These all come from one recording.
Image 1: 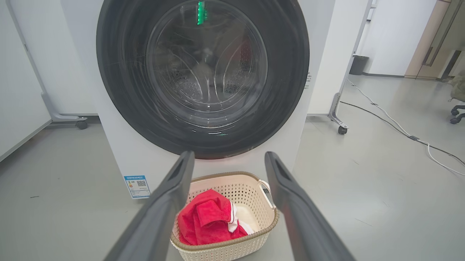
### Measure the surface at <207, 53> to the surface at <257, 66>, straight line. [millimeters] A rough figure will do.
129 mm

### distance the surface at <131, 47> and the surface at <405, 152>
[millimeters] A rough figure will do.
1395 mm

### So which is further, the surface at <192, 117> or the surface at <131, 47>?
the surface at <192, 117>

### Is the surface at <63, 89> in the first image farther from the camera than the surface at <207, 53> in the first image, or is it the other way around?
the surface at <63, 89> in the first image

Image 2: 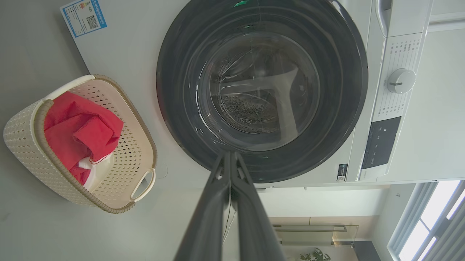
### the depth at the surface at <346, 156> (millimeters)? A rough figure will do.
464 mm

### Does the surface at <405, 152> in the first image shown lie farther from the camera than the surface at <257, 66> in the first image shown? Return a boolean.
true

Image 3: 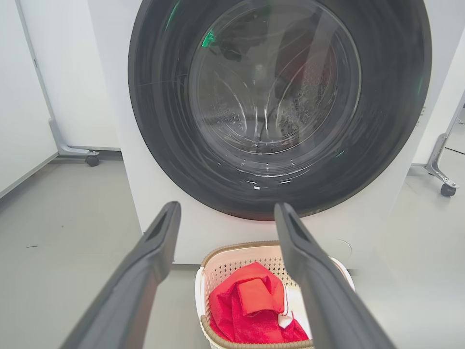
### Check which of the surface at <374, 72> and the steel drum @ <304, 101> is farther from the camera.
the steel drum @ <304, 101>

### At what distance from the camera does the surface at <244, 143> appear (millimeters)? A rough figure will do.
474 mm

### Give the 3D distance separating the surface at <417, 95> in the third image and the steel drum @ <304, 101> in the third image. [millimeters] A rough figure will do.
169 mm

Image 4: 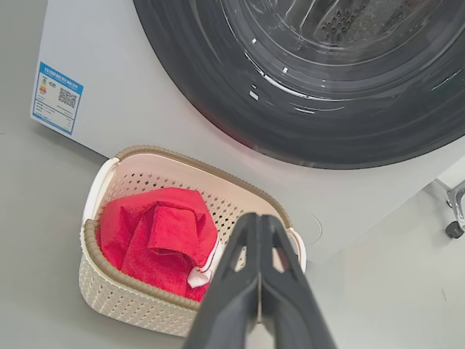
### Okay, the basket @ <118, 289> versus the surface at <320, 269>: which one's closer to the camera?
the basket @ <118, 289>

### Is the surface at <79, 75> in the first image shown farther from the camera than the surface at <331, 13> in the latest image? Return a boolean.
true

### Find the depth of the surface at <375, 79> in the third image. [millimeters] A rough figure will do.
363 mm

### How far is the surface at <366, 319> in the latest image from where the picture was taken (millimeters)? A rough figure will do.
699 mm

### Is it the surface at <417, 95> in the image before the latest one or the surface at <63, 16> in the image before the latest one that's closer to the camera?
the surface at <417, 95> in the image before the latest one

